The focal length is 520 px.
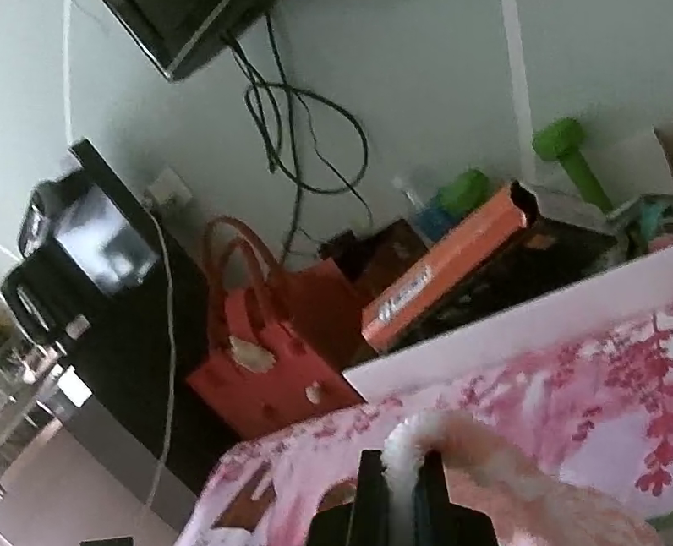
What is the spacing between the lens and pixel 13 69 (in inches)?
40.91

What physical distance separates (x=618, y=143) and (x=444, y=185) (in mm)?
261

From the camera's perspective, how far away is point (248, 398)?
743 mm

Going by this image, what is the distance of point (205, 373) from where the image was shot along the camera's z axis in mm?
752

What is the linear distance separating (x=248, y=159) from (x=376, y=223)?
254 mm

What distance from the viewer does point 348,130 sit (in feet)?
2.54

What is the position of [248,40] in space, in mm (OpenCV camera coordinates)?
(-144, -367, 754)

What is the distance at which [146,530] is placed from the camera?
38.03 inches

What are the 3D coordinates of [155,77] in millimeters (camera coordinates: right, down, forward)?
(-339, -365, 877)

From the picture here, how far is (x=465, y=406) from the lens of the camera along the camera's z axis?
1.437ft

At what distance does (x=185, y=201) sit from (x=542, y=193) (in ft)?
2.48

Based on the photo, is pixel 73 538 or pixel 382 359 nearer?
pixel 382 359

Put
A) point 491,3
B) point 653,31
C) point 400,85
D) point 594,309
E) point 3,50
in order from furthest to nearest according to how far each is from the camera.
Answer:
point 3,50 > point 400,85 > point 491,3 > point 653,31 > point 594,309

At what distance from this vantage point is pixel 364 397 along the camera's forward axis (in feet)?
1.97

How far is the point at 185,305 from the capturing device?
0.86 meters

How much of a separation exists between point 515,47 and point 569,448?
51.0cm

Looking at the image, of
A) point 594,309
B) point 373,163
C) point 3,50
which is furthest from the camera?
point 3,50

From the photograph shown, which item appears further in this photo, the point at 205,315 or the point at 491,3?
the point at 205,315

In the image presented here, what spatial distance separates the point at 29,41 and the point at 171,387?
888mm

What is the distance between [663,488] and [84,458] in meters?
1.05

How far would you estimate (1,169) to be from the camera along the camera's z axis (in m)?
1.28

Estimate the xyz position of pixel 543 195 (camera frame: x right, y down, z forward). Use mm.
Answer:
(176, -70, 422)
